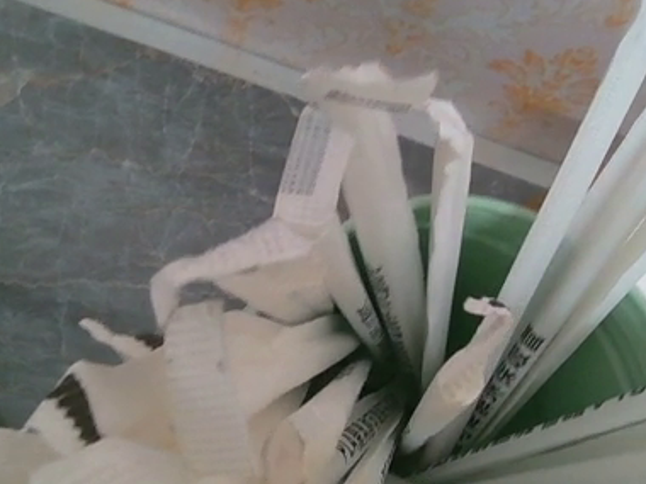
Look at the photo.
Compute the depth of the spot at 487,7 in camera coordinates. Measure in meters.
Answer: 0.275 meters
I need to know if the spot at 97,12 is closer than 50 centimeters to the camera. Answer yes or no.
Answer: yes
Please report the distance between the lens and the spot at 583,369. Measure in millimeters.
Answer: 165 millimeters
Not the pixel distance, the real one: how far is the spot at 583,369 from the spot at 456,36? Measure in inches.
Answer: 6.9 inches
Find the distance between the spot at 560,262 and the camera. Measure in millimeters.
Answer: 140 millimeters
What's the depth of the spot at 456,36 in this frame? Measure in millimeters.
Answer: 294 millimeters
